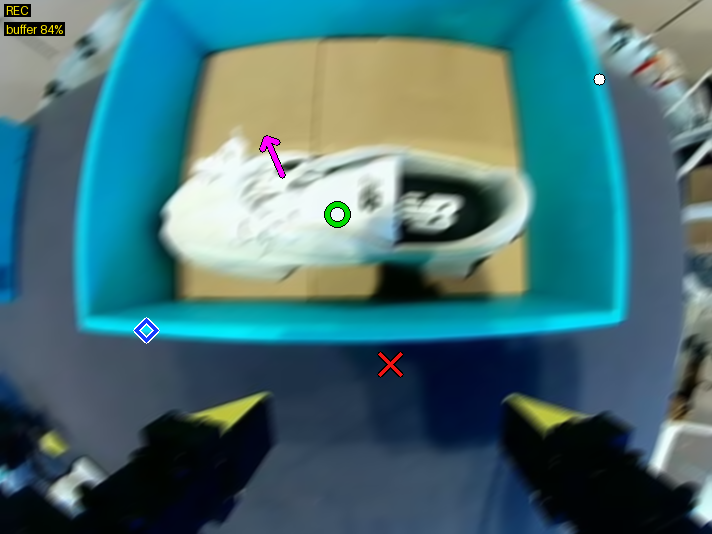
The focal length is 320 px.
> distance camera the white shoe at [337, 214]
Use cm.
19.3 cm
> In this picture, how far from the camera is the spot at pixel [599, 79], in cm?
15.8 cm
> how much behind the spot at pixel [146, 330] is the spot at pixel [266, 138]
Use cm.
13.6 cm
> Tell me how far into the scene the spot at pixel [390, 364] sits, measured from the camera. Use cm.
29.7 cm
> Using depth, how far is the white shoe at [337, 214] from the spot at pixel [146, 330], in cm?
13.7 cm
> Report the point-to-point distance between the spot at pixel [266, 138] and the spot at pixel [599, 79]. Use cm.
30.1 cm
